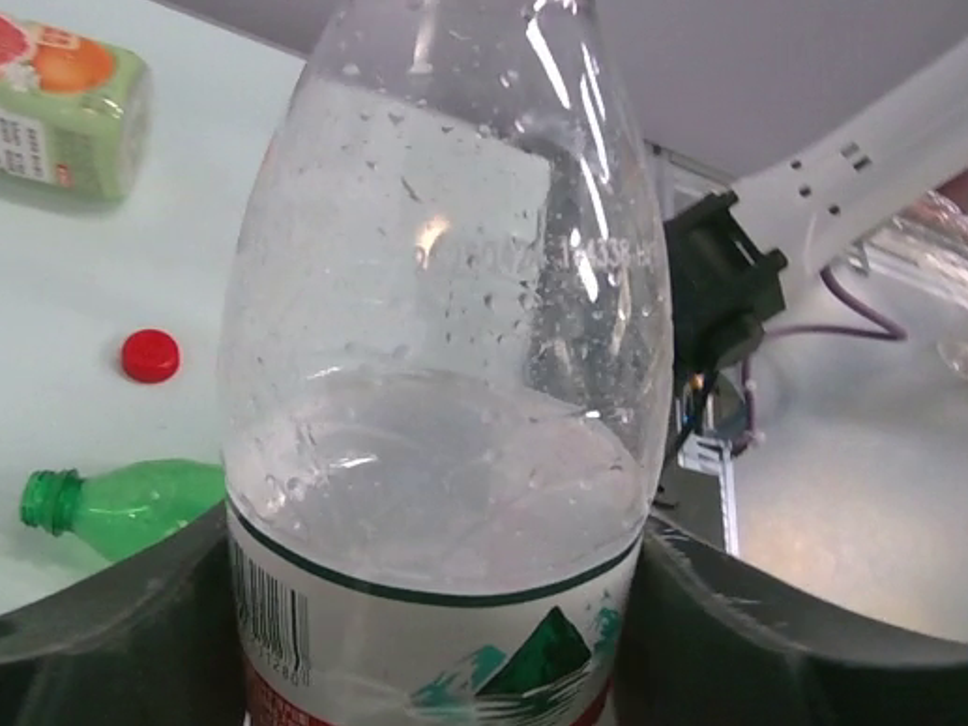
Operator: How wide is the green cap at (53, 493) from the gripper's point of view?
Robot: 2.3cm
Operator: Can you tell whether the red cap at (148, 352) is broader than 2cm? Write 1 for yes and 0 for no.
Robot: 1
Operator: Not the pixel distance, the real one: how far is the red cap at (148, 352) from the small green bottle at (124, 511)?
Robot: 11.7cm
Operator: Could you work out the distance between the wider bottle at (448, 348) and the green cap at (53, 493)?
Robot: 31.1cm
